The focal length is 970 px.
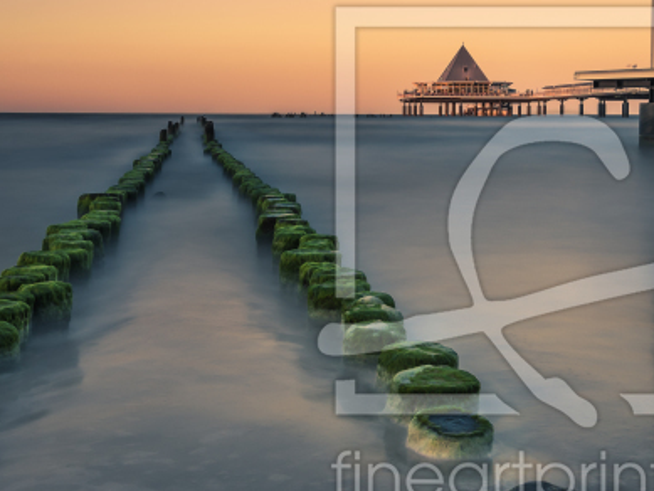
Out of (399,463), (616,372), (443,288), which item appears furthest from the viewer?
(443,288)

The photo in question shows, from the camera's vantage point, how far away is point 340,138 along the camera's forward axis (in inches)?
2368

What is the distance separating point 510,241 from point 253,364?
7099 mm

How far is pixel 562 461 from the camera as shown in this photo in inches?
175

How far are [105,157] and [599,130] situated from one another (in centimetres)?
3114

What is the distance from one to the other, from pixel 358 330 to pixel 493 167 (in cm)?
2723

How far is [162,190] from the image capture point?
77.5ft

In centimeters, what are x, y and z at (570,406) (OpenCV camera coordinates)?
(138, 91, 533)

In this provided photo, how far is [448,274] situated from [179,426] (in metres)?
5.47

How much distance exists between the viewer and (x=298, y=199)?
21.4 metres

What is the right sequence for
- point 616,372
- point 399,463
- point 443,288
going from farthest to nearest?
1. point 443,288
2. point 616,372
3. point 399,463

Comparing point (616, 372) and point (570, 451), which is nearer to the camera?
point (570, 451)

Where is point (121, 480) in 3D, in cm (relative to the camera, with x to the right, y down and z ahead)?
(-87, 104, 459)

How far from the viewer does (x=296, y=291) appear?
31.6 ft

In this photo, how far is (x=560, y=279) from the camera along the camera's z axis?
980 cm

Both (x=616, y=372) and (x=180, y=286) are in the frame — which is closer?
(x=616, y=372)

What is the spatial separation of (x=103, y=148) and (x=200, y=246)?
38.0 meters

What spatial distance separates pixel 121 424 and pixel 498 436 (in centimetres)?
202

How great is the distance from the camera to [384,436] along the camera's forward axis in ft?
16.4

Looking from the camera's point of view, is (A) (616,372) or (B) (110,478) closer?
(B) (110,478)

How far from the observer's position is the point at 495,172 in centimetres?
3020

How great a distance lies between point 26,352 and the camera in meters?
7.44

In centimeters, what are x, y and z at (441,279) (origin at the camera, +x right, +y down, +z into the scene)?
(122, 36, 1011)
